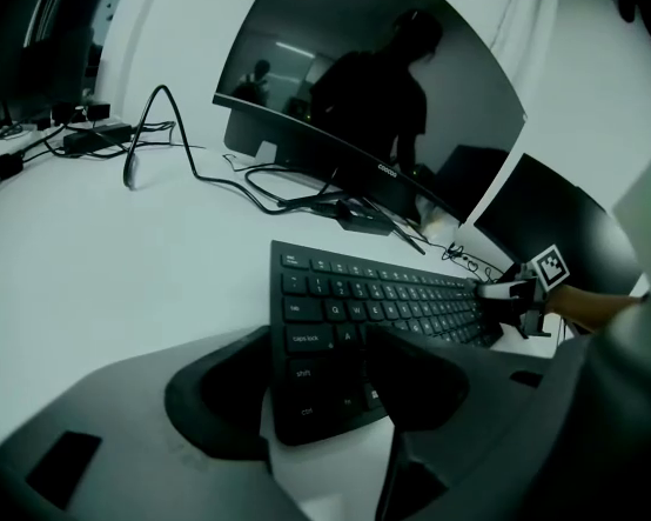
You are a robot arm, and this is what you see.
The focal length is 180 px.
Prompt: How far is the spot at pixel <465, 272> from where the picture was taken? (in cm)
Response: 45.5 centimeters

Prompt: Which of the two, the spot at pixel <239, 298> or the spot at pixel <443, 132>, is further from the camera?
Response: The spot at pixel <443, 132>

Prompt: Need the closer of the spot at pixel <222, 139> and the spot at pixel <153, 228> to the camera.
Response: The spot at pixel <153, 228>

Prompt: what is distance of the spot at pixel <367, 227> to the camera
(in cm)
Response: 29.8 centimeters

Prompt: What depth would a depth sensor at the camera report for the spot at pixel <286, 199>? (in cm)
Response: 26.5 centimeters

